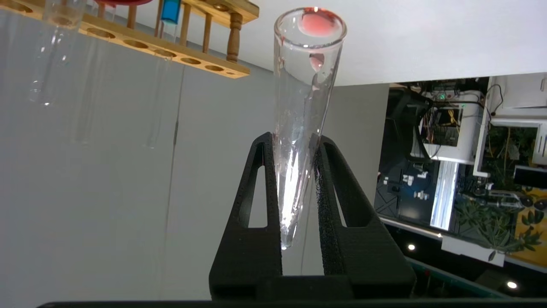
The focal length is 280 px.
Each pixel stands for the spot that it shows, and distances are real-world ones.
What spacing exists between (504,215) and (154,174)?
3.114 m

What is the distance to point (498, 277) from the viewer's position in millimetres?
2516

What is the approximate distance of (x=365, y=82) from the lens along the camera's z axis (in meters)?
0.638

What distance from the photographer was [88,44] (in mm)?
422

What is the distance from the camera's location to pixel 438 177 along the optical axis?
2745mm

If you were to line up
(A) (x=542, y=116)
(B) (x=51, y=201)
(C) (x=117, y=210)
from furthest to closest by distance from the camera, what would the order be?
(A) (x=542, y=116) > (C) (x=117, y=210) > (B) (x=51, y=201)

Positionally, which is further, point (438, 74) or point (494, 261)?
point (494, 261)

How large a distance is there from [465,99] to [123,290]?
2.781m

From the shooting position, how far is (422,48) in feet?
1.312

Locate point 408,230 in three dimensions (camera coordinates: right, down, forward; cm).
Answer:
(150.1, 85.4, 299.0)

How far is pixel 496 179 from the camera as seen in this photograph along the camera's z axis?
2.503 m

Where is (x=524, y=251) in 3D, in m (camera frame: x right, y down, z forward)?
(2.228, 0.872, 2.405)

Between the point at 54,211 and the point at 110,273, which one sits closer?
the point at 54,211

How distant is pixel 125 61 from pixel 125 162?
0.568 feet

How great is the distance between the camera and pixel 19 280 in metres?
0.414

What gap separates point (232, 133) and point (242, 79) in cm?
12.3

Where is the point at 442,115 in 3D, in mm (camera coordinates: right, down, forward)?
(1565, -330, 2494)

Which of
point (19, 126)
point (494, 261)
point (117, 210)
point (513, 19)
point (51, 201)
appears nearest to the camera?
point (513, 19)

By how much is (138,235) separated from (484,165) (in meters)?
2.850

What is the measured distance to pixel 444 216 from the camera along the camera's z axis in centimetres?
274.3

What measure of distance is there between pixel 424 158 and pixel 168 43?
2.791 meters

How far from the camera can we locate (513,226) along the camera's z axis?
2.448 meters
